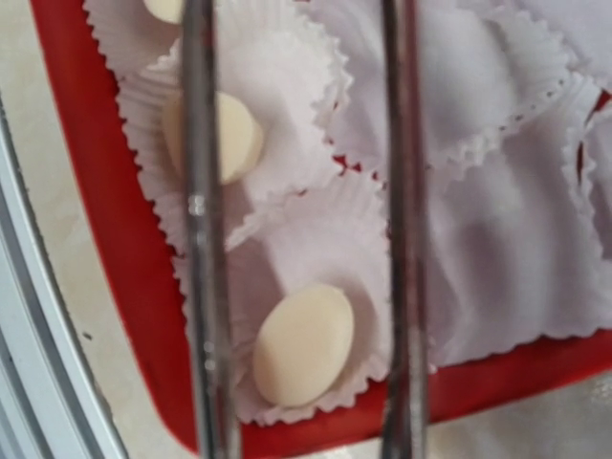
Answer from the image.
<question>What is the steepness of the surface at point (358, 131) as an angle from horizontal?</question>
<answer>25°</answer>
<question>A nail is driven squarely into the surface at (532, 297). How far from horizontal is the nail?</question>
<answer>60°</answer>
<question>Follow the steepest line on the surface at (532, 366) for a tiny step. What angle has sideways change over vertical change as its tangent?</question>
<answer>1°</answer>
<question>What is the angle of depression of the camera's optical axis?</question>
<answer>76°</answer>
